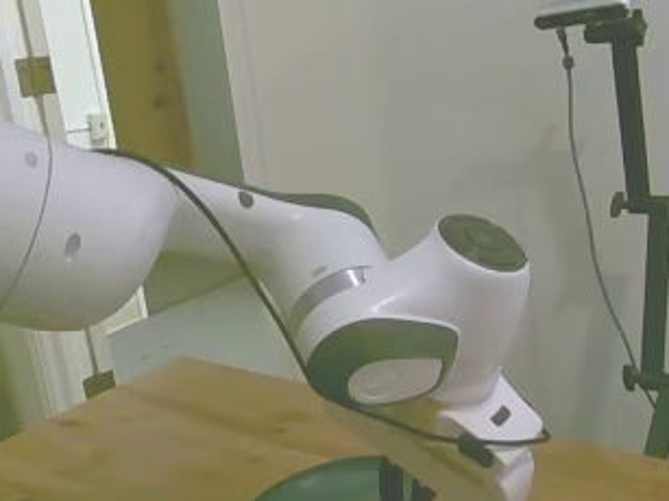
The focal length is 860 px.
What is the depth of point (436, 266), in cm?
59.6
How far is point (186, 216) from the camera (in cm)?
59.7
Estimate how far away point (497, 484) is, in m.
0.676
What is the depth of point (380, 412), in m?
0.752
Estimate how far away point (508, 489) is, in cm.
67.3
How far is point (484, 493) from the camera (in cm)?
70.1
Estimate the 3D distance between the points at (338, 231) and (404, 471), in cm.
25.1
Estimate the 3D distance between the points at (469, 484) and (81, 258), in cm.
40.2
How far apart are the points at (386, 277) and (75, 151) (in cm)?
23.3
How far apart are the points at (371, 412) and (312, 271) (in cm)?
19.0
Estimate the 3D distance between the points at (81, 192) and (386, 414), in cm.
38.3
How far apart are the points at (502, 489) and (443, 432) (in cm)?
6.5
